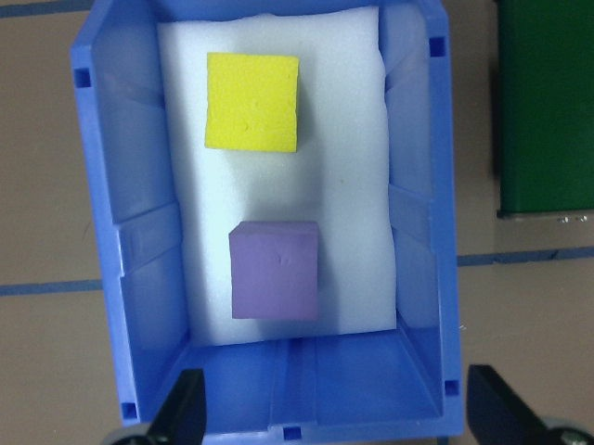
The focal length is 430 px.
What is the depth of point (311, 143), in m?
0.338
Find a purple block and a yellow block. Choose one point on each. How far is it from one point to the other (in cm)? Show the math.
Purple block: at (276, 269), depth ~ 28.6 cm
Yellow block: at (251, 101), depth ~ 27.3 cm
Offset in the image plane ~ 10.9 cm
Depth offset = 28.6 - 27.3 = 1.3 cm
Total distance = sqrt(offset in the image plane**2 + depth offset**2) = sqrt(10.9**2 + 1.3**2) = 11.0 cm
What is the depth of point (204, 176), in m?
0.342
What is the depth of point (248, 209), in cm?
34.6
